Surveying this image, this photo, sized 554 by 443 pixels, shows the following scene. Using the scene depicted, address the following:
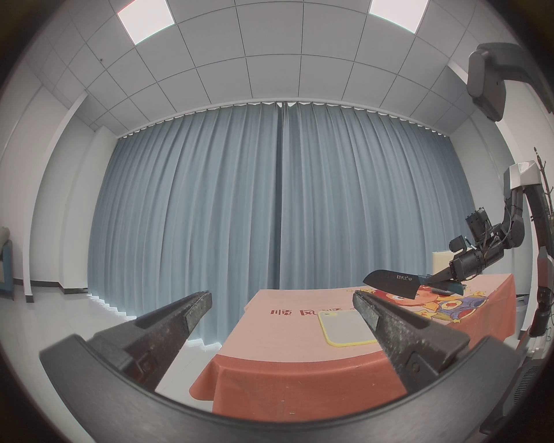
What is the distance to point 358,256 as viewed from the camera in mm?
1234

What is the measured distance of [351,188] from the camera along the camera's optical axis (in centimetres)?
138.8

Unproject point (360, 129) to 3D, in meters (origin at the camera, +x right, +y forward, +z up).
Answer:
(1.066, 1.576, 1.154)

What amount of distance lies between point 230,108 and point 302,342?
2.420 meters

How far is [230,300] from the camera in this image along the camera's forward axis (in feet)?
3.902

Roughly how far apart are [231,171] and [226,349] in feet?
4.884

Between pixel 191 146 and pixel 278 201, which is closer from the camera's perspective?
pixel 278 201

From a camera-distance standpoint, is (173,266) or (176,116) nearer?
(173,266)

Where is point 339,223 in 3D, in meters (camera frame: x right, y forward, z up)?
(0.571, 1.316, -0.031)

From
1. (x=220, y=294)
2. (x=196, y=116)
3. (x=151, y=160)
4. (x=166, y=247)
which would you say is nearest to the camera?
(x=220, y=294)

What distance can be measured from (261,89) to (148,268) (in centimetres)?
251.4

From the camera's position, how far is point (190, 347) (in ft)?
3.265

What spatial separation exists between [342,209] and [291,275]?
0.759 metres

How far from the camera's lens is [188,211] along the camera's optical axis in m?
1.398

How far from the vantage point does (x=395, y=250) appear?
1.241 metres

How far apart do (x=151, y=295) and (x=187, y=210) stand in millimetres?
1005

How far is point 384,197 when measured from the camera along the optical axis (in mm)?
1355

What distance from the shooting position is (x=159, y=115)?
1685mm

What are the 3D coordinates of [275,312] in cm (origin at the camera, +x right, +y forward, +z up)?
(-0.3, 42.6, -28.8)

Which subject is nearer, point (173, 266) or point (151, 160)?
point (173, 266)

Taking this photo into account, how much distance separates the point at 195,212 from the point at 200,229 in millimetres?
183

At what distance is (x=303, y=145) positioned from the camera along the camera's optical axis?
1.509m

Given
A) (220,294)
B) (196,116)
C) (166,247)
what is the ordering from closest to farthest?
(220,294) → (166,247) → (196,116)
